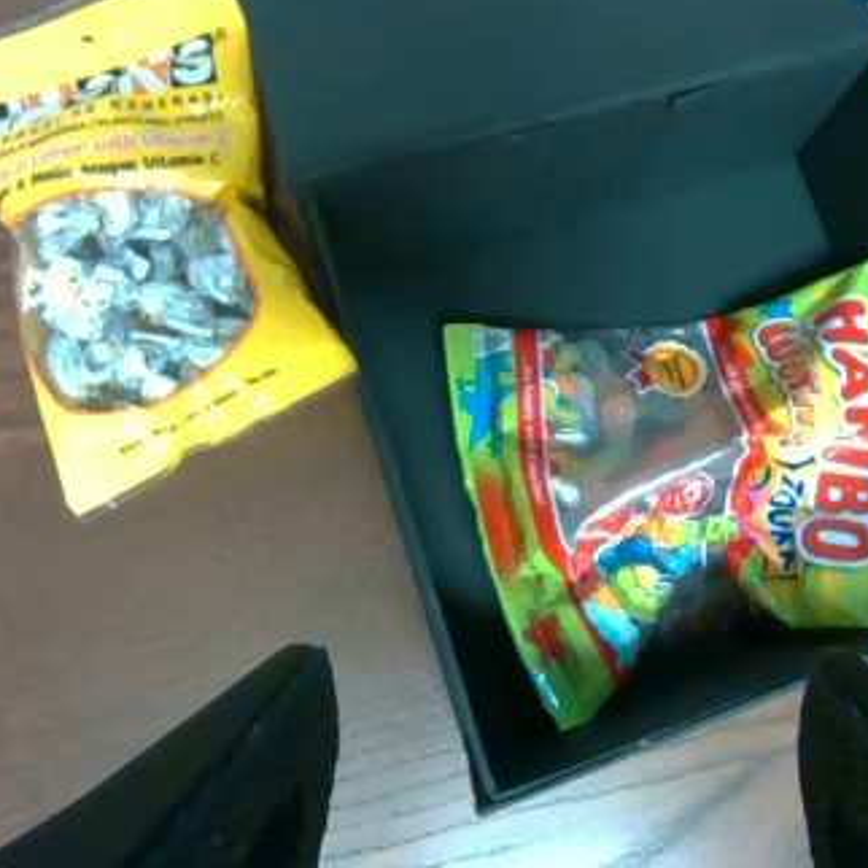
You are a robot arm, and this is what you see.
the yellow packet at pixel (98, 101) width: 8.3 cm
